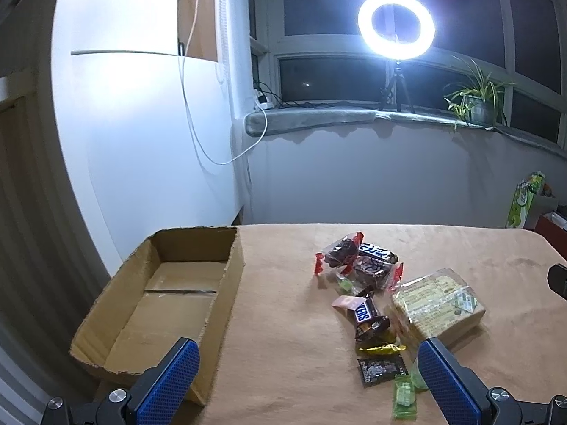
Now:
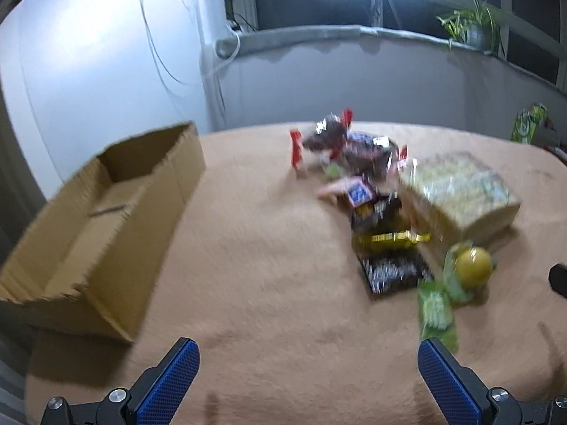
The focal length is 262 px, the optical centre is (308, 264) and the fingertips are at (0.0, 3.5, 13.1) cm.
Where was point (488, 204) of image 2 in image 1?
[455, 317]
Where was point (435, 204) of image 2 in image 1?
[413, 323]
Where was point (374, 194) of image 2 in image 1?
[372, 315]
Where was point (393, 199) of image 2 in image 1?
[384, 319]
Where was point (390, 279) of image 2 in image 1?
[377, 374]
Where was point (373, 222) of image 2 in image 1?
[370, 336]
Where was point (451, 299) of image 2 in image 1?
[416, 387]
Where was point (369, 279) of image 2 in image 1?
[364, 374]
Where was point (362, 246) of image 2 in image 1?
[361, 351]
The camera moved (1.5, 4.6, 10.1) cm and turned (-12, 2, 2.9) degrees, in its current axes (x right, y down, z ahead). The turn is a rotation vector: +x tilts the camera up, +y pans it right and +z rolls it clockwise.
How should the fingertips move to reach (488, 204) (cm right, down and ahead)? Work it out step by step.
Same point in image 1: (455, 317)
Lens distortion: too large to triangulate
Depth by eye ≈ 17.1 cm
Right of the camera ≈ 14.7 cm
Down from the camera ≈ -4.8 cm
Offset = (right, down, depth) - fingertips = (14.7, -4.8, 17.1) - (0.0, 3.5, 13.1) = (14.7, -8.3, 4.0) cm
Between the fingers? no
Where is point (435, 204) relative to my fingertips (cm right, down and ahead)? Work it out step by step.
Same point in image 1: (413, 323)
Lens distortion: too large to triangulate
Depth by eye ≈ 16.8 cm
Right of the camera ≈ 9.1 cm
Down from the camera ≈ -4.3 cm
Offset = (right, down, depth) - fingertips = (9.1, -4.3, 16.8) - (0.0, 3.5, 13.1) = (9.1, -7.8, 3.7) cm
Between the fingers? no
